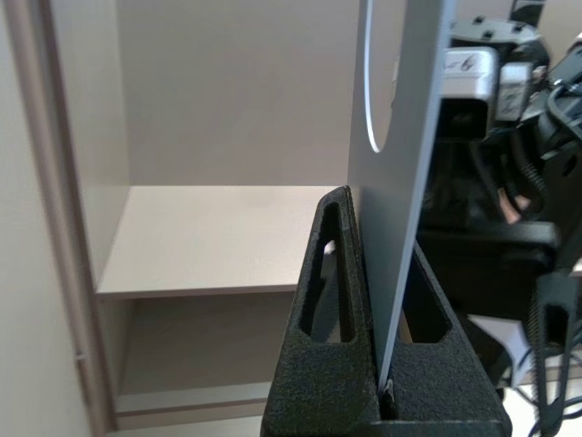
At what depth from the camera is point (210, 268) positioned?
3.230 ft

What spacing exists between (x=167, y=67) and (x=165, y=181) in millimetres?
309

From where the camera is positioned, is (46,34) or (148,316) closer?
(46,34)

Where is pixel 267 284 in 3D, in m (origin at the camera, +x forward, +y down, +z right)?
(0.959, 0.137, -0.049)

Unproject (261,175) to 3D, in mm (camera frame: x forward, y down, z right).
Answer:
(1335, -126, -84)

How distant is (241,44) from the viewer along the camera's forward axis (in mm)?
1159

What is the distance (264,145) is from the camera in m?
1.293

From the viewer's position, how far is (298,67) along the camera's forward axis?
3.958ft

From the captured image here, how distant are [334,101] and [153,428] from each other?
3.085ft

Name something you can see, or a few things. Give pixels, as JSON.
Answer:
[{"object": "card", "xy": [398, 196]}]

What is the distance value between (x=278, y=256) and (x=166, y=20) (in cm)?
62.1

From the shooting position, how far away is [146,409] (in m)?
1.038

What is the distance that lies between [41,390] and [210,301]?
721 millimetres

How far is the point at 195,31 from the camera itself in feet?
3.708

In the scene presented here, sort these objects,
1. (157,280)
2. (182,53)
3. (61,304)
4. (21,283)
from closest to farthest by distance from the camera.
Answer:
(21,283) → (61,304) → (157,280) → (182,53)

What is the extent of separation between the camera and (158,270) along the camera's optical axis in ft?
3.160

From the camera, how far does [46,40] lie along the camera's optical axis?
0.670 meters

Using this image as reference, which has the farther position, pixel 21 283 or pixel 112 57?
pixel 112 57
